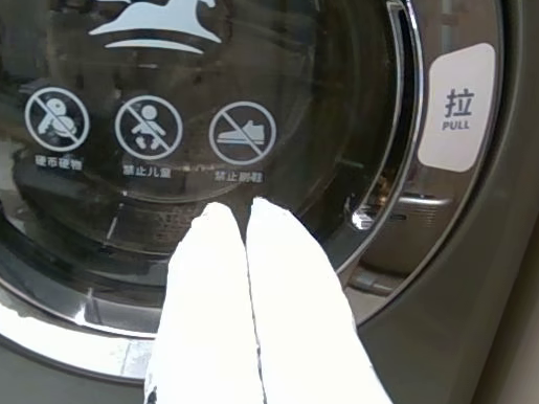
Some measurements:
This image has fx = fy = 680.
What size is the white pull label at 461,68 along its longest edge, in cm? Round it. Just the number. 9
